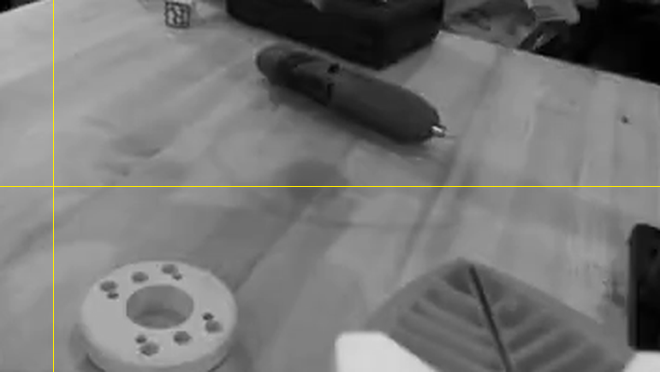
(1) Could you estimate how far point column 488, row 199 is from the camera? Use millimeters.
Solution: About 579 mm.
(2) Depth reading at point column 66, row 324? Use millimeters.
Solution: Its depth is about 382 mm.
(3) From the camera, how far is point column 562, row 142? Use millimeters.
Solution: Point column 562, row 142 sits about 702 mm away.
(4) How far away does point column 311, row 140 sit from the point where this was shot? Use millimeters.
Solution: I'd say 627 mm.
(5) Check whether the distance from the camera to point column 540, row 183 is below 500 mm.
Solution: Nope.
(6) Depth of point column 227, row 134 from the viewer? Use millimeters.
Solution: Its depth is about 613 mm.
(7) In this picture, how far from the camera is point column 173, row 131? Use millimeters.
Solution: Close to 602 mm.
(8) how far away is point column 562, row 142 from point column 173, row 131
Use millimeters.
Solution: Around 387 mm, point to point.
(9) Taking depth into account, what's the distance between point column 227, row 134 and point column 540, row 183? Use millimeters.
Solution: Roughly 285 mm in a straight line.
